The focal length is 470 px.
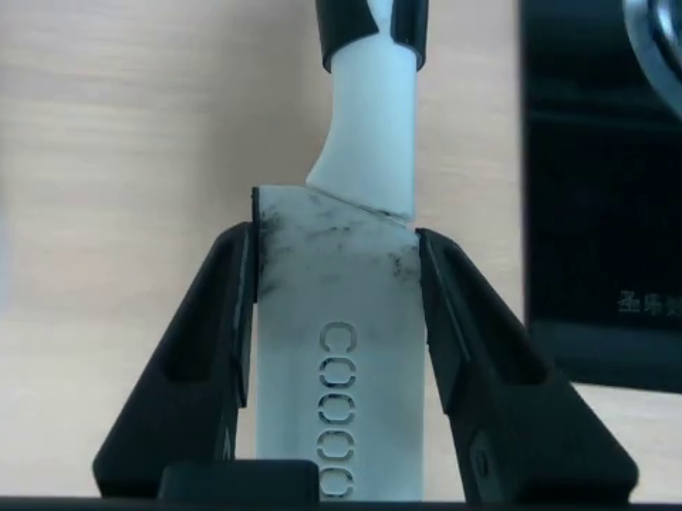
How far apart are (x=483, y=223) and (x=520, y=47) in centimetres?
12.9

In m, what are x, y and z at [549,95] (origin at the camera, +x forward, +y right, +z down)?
(0.313, 0.134, -0.104)

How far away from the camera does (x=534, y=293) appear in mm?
283

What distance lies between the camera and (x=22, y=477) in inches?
8.91

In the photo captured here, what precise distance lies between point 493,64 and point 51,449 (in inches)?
13.86

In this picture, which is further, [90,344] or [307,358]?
[90,344]

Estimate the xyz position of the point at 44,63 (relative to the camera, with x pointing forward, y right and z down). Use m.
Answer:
(0.286, -0.193, -0.126)

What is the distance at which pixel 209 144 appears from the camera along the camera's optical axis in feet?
0.933

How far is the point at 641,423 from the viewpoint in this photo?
0.276 meters

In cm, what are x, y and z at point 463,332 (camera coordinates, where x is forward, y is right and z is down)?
(9.7, 2.5, 1.6)

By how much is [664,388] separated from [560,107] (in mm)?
180

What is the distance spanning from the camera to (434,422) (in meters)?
0.251

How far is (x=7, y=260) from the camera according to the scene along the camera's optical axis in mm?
252

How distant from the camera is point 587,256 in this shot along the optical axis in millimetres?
292

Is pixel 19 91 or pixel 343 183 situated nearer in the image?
pixel 343 183

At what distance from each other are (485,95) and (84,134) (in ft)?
0.845

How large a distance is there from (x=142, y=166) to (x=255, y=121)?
0.075 metres

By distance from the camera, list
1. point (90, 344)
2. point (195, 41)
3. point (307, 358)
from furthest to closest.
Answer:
point (195, 41) > point (90, 344) > point (307, 358)

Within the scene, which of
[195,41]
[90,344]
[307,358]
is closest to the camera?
[307,358]

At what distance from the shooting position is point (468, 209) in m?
0.291

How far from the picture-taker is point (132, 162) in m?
0.276

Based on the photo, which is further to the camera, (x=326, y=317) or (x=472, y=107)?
(x=472, y=107)

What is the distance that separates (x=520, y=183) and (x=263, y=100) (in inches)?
6.71
